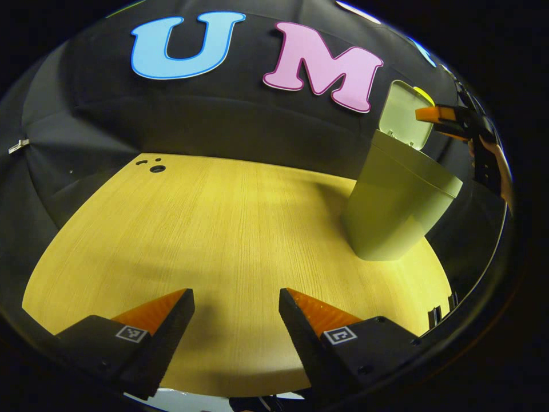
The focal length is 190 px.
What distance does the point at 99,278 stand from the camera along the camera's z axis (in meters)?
0.183

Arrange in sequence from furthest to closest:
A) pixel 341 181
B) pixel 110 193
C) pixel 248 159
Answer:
pixel 341 181 > pixel 248 159 > pixel 110 193

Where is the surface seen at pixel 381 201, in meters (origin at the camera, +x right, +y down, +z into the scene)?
(0.224, -0.011, 0.339)

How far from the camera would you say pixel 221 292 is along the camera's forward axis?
0.840 ft

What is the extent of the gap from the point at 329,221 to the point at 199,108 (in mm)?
530

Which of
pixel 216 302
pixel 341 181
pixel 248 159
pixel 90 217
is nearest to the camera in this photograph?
pixel 216 302

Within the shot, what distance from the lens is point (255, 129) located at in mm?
545

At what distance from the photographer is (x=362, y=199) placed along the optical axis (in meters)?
0.407

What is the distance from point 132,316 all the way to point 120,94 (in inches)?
26.41

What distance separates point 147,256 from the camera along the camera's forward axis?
0.868 ft

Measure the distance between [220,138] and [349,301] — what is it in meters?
0.624

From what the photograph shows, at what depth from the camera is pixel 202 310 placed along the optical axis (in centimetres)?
21.9

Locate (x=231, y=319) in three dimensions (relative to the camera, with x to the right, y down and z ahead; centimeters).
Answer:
(-5.5, 19.0, 22.0)

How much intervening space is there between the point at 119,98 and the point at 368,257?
88.5 centimetres

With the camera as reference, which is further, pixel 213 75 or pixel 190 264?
pixel 213 75

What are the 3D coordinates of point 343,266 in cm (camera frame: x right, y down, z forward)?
(15.5, 14.4, 36.3)

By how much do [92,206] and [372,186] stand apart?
2.251 feet

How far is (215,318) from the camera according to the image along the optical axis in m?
0.215

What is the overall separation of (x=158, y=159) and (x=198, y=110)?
261mm

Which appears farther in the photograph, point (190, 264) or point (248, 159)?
point (248, 159)

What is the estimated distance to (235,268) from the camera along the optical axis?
0.302 m

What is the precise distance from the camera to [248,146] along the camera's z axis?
600 mm
